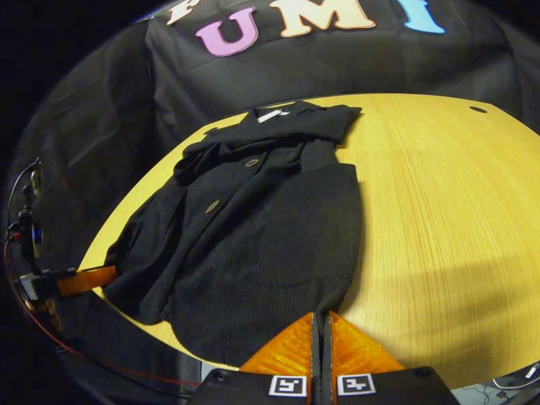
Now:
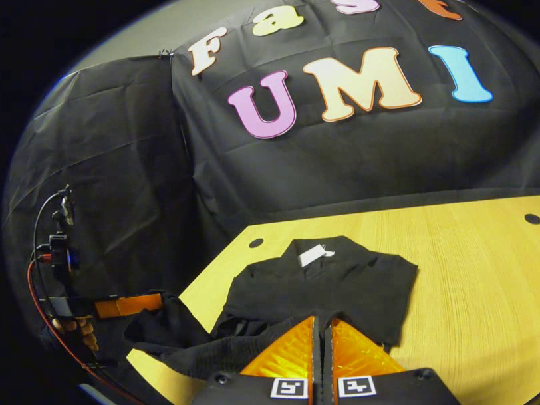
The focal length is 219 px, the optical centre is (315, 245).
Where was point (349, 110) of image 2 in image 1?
[306, 28]
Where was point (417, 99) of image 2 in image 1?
[371, 24]
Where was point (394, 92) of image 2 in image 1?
[350, 18]
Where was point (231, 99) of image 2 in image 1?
[198, 32]
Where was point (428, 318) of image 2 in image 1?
[368, 143]
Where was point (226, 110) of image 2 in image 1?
[192, 41]
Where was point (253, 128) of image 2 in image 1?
[215, 50]
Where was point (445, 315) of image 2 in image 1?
[385, 141]
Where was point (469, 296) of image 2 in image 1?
[407, 134]
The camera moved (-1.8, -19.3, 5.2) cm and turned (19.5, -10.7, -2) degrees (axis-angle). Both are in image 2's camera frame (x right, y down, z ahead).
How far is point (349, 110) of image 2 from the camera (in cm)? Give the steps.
Same point in image 1: (306, 28)
Lens distortion: too large to triangulate
Depth ≈ 60.5 cm
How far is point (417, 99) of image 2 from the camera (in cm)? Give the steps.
Same point in image 1: (371, 24)
Lens distortion: too large to triangulate
Depth ≈ 50.3 cm
